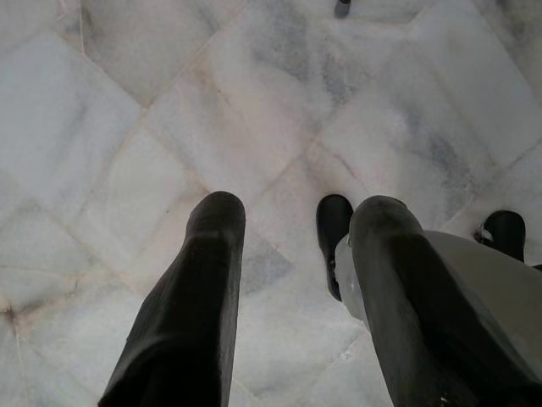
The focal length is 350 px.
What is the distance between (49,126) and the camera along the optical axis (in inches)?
26.25

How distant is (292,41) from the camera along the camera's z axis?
0.62 metres

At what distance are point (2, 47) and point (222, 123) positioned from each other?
460 mm

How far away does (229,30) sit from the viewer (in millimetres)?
627

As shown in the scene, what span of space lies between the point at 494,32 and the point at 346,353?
25.11 inches

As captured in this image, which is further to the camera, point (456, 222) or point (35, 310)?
point (35, 310)

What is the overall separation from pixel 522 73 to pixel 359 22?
300 mm

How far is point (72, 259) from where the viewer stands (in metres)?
0.68

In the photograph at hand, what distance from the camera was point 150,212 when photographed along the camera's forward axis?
662mm

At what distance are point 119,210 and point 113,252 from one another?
84mm

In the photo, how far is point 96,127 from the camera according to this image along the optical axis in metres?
0.66

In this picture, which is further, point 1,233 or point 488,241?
point 1,233

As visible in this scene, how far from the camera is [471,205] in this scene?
613mm

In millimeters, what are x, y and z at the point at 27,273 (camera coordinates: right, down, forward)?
(-498, 136, 693)

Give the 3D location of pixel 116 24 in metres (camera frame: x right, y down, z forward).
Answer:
(-0.296, -0.346, 0.643)

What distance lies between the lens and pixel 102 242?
26.58 inches

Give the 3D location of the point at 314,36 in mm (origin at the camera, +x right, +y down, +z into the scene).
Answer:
(76, -309, 617)

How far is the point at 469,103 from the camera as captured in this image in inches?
23.81

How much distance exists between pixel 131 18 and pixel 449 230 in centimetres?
71.1

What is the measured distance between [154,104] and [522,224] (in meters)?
0.70
